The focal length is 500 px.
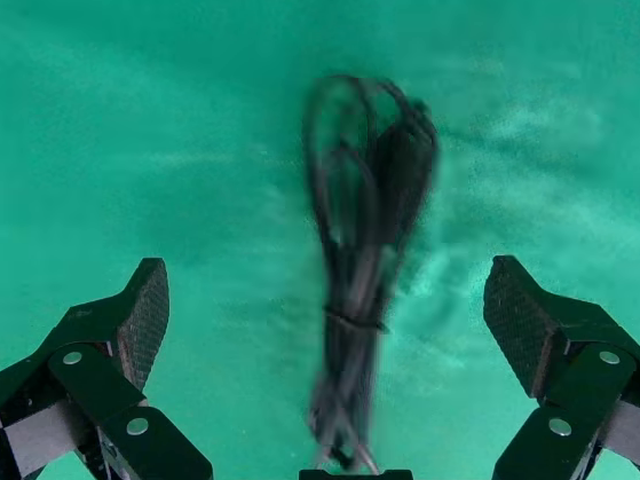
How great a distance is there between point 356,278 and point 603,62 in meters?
0.112

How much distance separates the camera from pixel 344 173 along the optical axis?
0.176 metres

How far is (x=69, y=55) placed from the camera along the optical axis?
15.4cm

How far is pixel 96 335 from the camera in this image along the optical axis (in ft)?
0.341

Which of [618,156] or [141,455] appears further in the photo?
[618,156]

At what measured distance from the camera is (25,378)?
3.58 inches

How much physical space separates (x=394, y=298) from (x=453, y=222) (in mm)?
36

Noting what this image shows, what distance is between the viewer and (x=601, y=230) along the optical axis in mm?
193

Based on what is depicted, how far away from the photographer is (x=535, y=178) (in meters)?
0.184

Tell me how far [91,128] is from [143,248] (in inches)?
1.71

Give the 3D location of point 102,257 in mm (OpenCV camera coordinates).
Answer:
(-77, 6, 173)

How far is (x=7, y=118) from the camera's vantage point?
15.6 cm

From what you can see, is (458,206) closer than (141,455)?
No

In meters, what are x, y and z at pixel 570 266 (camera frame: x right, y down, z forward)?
(0.096, 0.010, 0.196)

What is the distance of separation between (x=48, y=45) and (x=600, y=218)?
20.1cm

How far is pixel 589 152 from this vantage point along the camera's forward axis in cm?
18.3

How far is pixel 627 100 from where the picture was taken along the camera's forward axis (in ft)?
0.587

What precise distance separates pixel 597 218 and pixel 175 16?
6.50 inches

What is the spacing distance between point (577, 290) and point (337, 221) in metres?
0.100

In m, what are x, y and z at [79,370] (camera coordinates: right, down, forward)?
(-0.046, 0.025, 0.092)
